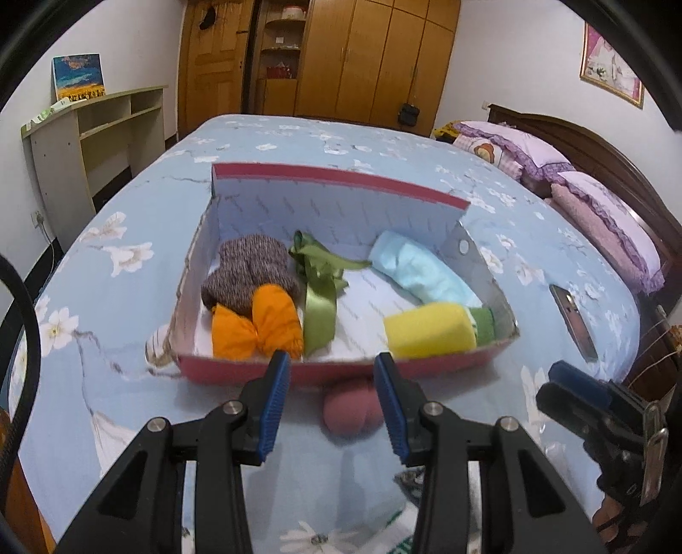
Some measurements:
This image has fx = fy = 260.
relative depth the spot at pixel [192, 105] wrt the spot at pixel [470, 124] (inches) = 40
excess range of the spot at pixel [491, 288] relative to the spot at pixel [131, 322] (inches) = 2
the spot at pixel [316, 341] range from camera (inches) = 8
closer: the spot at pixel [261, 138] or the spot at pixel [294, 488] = spot at pixel [294, 488]
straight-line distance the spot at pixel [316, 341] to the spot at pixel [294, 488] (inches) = 4
